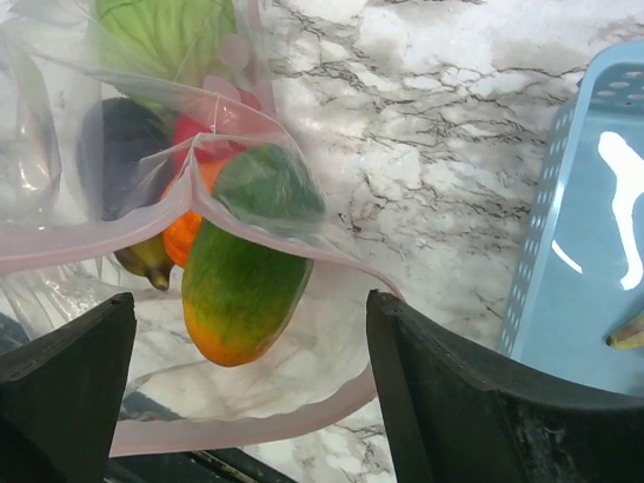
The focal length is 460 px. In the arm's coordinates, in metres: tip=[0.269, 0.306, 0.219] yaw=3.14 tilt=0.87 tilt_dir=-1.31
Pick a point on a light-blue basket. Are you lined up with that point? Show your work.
Light-blue basket: pixel (577, 288)
Going straight down, the gripper lands at: (302, 281)
Offset right in the image: about 0.148 m
Offset up in the image: about -0.018 m
Image right, in the arm's axes = (cos(yaw), sin(yaw)) = (cos(3.14), sin(3.14)) = (-1.000, 0.002)
Image up, in the arm's axes = (-sin(yaw), cos(yaw)) = (-0.002, -1.000)
Move = offset right * image right + offset up * image up = 0.148 * (-1.000, 0.002) + (-0.018) * (-0.002, -1.000) = (-0.148, 0.018) m
New position = tip + move = (0.269, 0.306) + (-0.148, 0.018) = (0.121, 0.324) m
Distance to move = sqrt((-0.148)^2 + 0.018^2) = 0.149 m
Lined up (within 0.02 m)? 0.149 >= 0.02, so no
